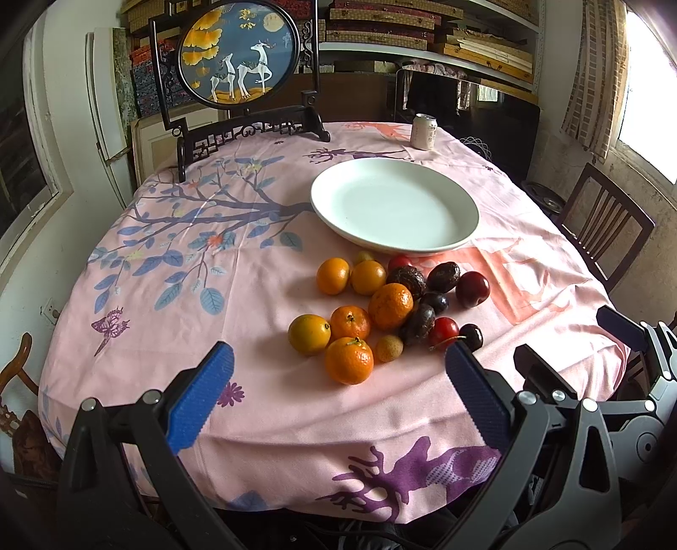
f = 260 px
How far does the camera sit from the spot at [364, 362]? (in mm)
191 millimetres.

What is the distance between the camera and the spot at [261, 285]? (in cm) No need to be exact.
28 centimetres.

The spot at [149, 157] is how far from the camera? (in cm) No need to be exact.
108 centimetres.

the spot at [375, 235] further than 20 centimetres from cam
Yes.

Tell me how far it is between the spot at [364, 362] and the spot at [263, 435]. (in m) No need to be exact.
0.09 metres.

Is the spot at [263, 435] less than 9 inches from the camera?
Yes.

